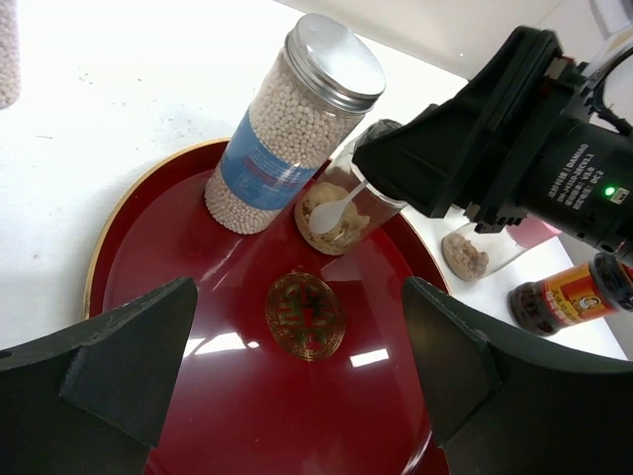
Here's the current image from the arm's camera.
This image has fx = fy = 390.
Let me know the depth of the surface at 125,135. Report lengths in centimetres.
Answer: 29.0 cm
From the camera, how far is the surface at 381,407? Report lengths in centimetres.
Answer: 29.2 cm
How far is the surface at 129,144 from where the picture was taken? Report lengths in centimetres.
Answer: 28.8 cm
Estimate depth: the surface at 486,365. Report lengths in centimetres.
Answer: 7.8 cm
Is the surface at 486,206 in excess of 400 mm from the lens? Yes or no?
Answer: No
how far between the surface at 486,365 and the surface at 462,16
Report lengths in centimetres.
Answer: 73.6 cm
